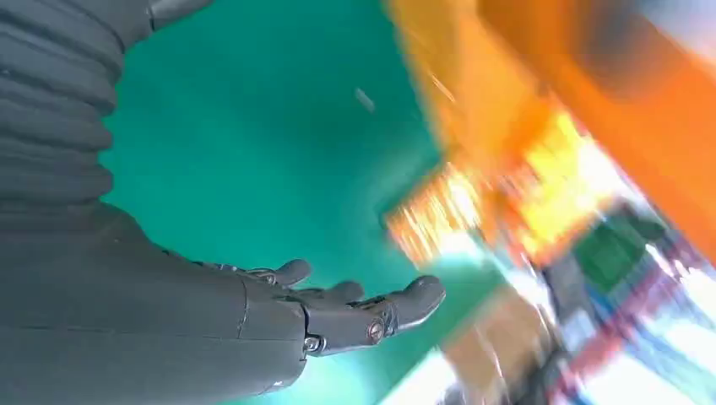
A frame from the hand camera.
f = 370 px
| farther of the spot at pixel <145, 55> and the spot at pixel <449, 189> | spot at pixel <449, 189> |
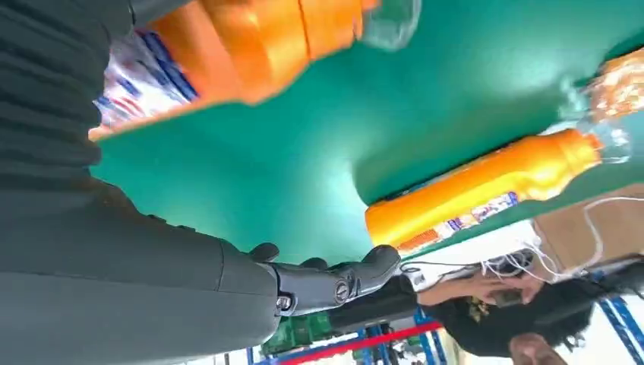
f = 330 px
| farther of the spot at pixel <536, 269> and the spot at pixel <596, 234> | spot at pixel <536, 269> |
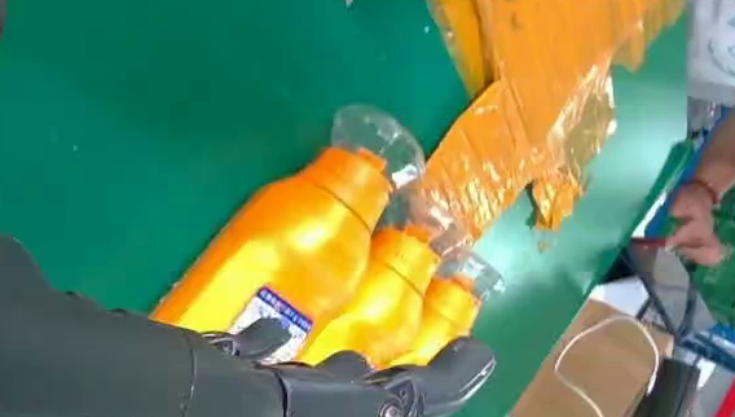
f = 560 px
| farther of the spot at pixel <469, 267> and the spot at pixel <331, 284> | spot at pixel <469, 267> |
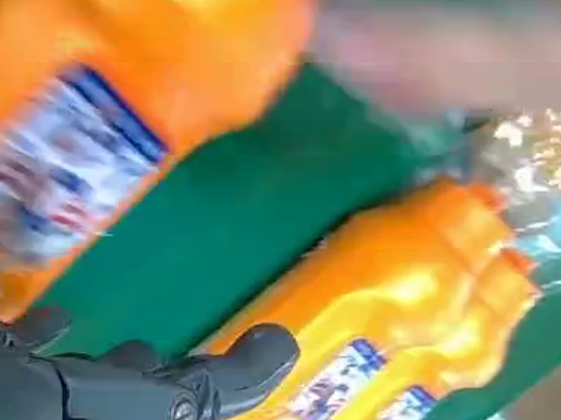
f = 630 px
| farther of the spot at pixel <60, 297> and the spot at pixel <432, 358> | spot at pixel <432, 358> |
